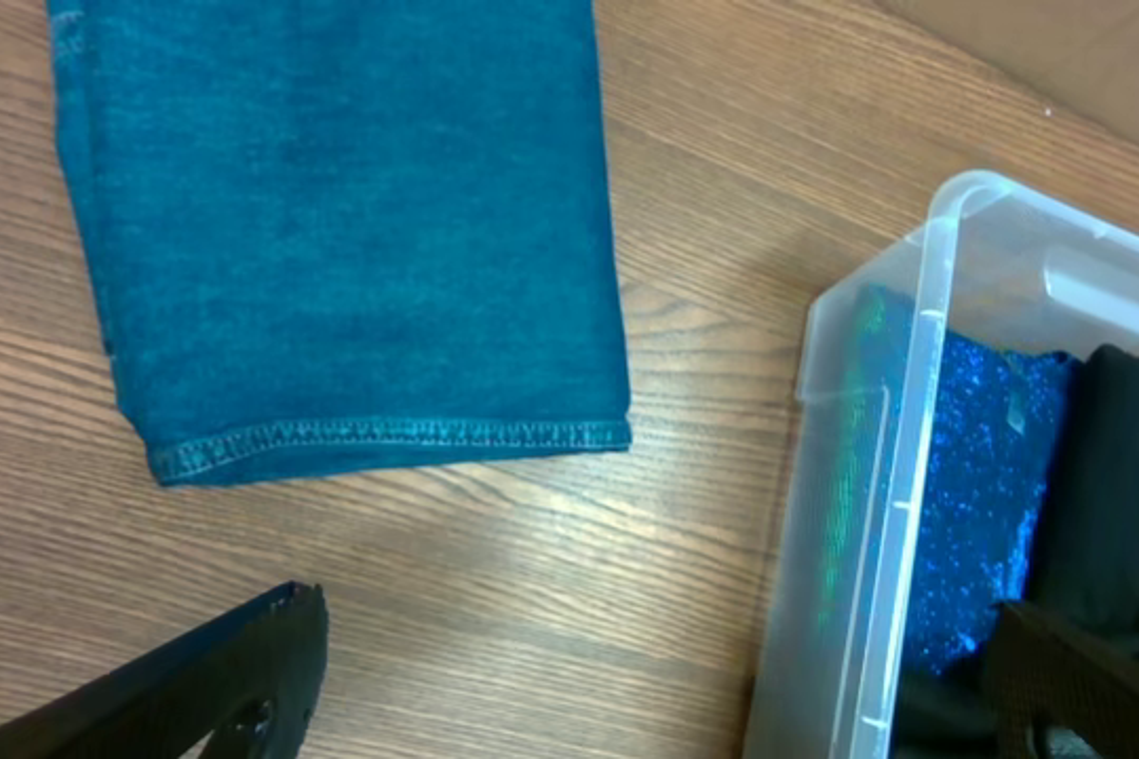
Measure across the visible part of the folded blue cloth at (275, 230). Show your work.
Actual size ≈ 21.9 cm
Opposite edges: (86, 248), (609, 201)
Size in pixels = √((609 − 86)² + (248 − 201)²) = 525 px
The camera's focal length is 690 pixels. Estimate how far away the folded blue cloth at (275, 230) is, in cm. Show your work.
Depth = focal length × actual size / size in pixels = 690 × 21.9 / 525 = 28.8 cm
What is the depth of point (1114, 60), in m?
0.469
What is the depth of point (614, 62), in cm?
40.3
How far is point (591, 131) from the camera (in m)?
0.342
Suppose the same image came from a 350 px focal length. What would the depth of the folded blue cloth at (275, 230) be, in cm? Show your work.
Depth = focal length × actual size / size in pixels = 350 × 21.9 / 525 = 14.6 cm
